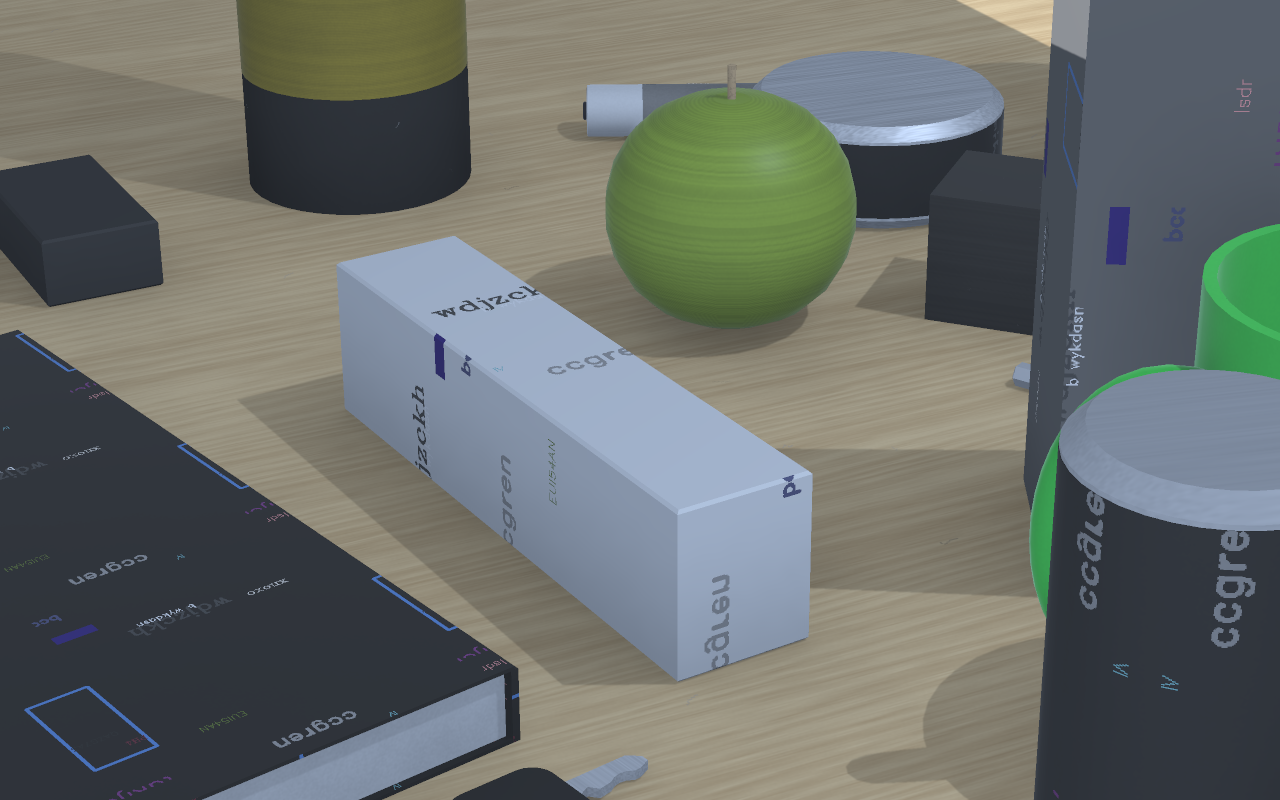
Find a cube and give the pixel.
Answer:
(985, 243)

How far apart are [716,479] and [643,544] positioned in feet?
0.07

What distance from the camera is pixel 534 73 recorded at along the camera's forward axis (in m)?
1.02

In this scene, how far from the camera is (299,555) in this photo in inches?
25.20

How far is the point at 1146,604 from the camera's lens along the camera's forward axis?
431mm

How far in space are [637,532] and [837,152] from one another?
0.660 feet

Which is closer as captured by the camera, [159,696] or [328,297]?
[159,696]

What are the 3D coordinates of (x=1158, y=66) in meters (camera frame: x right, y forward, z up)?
(0.116, 0.599, 0.074)

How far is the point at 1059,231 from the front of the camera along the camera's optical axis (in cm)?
64.3

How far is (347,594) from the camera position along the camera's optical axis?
0.62m

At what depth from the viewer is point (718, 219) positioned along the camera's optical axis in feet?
2.50

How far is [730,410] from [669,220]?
0.06m

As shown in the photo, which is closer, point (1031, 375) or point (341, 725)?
point (341, 725)

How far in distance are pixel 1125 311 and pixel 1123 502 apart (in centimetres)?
20.5

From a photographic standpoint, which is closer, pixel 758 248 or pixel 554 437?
pixel 554 437

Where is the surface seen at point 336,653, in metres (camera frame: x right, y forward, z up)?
(-0.068, 0.599, -0.057)

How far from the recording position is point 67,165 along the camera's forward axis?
2.858ft

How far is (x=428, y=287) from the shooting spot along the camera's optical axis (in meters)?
0.72
